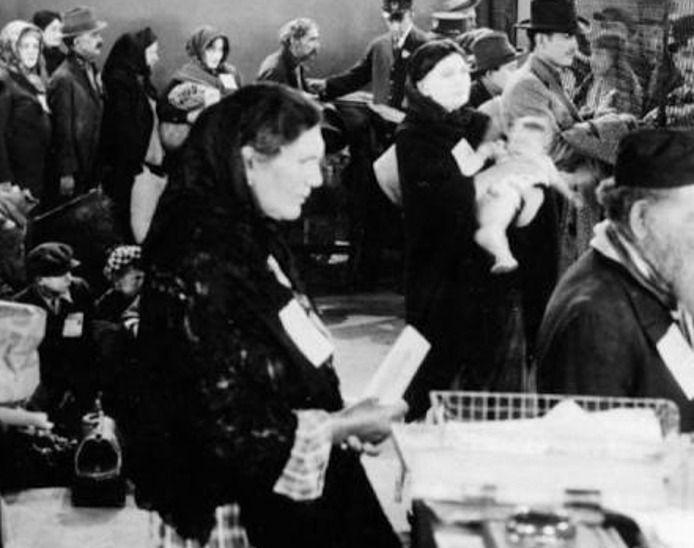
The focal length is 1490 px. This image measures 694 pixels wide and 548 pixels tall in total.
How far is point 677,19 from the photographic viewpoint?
19.1ft

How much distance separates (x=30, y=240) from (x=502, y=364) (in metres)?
2.73

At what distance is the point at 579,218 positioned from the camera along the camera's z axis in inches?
265

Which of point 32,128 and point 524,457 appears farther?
point 32,128

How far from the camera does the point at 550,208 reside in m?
5.43

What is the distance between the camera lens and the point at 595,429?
2367mm

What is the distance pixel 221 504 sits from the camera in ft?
9.02

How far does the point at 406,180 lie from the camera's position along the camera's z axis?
5142 mm

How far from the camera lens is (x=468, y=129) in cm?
536

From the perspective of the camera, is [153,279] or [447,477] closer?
[447,477]

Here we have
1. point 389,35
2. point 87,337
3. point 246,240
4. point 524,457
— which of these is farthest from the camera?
point 389,35

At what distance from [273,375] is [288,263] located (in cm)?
31

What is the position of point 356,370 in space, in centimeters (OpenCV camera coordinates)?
(5, 51, 797)

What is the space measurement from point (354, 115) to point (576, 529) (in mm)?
8127

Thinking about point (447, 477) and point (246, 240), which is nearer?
point (447, 477)

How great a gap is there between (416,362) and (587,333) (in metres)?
0.35

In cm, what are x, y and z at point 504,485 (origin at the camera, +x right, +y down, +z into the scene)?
(24, 32, 230)

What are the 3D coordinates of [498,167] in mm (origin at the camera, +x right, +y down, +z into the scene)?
(519, -366, 5128)

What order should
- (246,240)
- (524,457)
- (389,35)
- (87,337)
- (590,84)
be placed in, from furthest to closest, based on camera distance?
(389,35), (590,84), (87,337), (246,240), (524,457)

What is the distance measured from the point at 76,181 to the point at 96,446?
4090 mm

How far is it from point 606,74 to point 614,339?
419cm

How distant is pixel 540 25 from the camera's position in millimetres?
6570

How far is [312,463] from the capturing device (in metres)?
2.71
